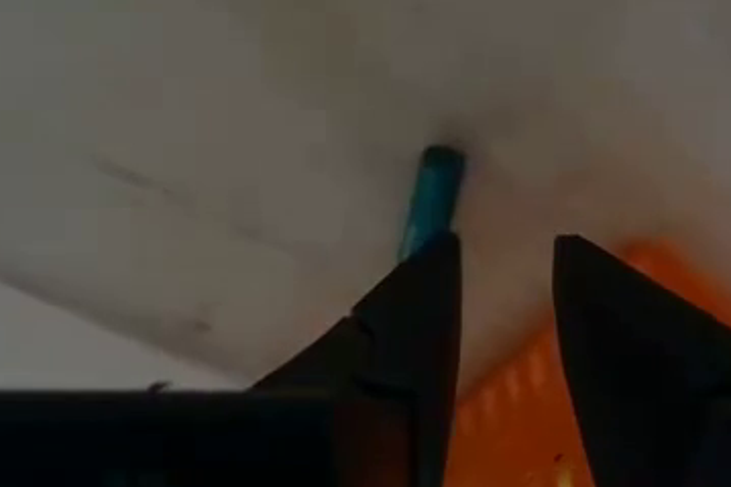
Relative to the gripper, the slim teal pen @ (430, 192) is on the left.
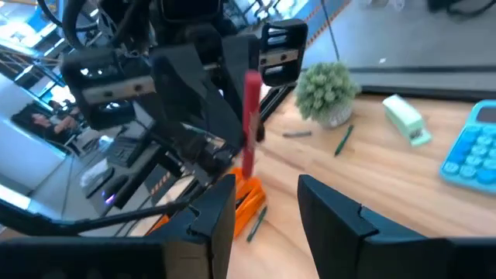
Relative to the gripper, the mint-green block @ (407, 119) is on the right.
